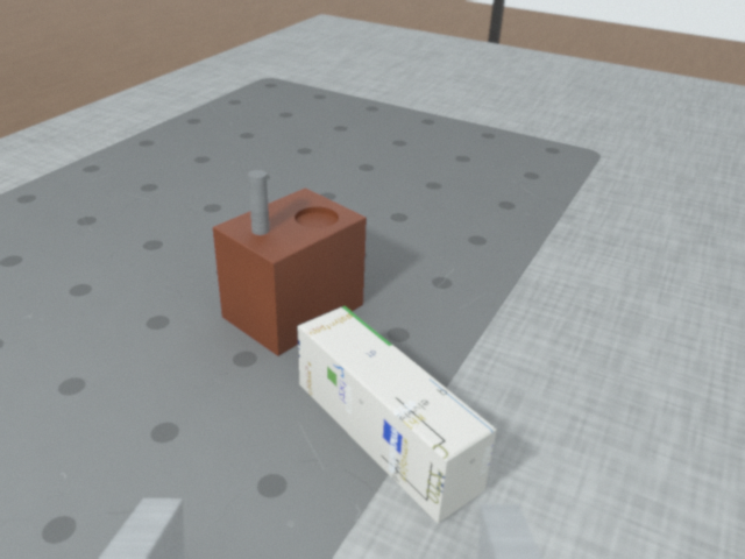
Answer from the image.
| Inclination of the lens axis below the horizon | 34 degrees |
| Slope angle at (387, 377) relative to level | 0 degrees |
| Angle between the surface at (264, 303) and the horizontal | 90 degrees |
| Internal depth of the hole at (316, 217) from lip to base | 0.003 meters |
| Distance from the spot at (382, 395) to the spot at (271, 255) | 0.087 meters |
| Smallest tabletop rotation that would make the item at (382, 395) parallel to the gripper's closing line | 51 degrees |
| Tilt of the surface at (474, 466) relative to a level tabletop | 90 degrees |
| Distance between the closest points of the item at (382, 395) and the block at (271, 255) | 0.024 meters |
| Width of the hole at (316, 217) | 0.022 meters |
